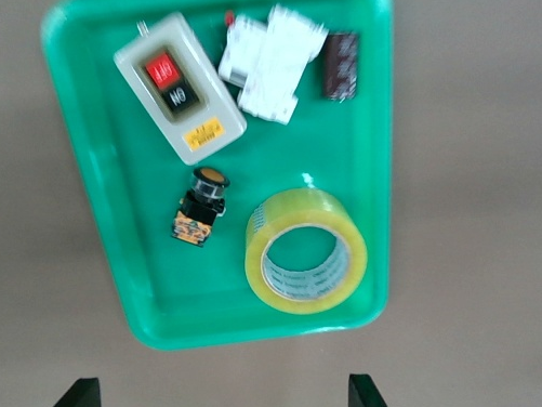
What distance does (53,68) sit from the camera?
318mm

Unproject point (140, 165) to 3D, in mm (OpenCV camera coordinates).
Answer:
(-119, -35, 377)

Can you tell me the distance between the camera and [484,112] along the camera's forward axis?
386 millimetres

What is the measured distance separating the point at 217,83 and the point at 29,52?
0.16 m

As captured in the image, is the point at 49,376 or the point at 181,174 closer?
the point at 181,174

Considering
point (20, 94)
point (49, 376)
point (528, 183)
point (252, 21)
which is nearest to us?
point (252, 21)

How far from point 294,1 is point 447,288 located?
330mm

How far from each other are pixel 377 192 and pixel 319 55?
130 millimetres

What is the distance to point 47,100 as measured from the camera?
35.0 cm

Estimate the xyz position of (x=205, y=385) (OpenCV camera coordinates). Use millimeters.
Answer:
(-79, 220, 490)

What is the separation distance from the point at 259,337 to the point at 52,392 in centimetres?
26.7

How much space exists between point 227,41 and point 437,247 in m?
0.29

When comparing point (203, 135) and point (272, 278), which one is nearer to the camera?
point (203, 135)

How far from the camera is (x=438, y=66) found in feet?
1.20

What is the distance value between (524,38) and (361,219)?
20.2 cm

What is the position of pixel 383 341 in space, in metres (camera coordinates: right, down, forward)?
(0.130, 0.160, 0.484)

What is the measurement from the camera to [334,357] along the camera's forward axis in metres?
0.49

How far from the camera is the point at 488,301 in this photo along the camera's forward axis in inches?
18.55

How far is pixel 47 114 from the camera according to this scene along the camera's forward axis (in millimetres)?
354

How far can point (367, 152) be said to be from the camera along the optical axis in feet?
1.26

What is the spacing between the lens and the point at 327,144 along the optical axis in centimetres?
38.5

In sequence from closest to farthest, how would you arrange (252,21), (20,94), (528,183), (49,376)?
(252,21) < (20,94) < (528,183) < (49,376)

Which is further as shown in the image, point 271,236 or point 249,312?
point 249,312
